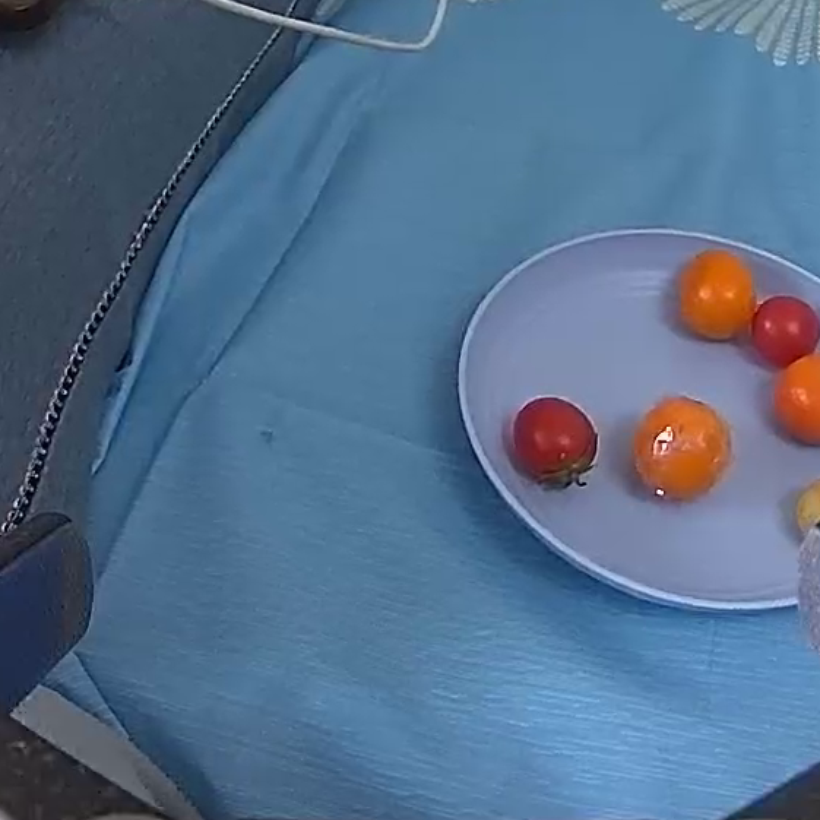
<question>How far back from the lens is the plate @ (x=583, y=325)?</question>
<answer>46.4 centimeters</answer>
<question>Does a 2 centimeters opening suffice to grasp the orange fruit @ (x=681, y=450) across its width? Write 1 for yes and 0 for no.</question>
<answer>0</answer>
<question>In this picture, how far from the camera is the orange fruit @ (x=681, y=450)?</question>
<answer>39.0 centimeters</answer>
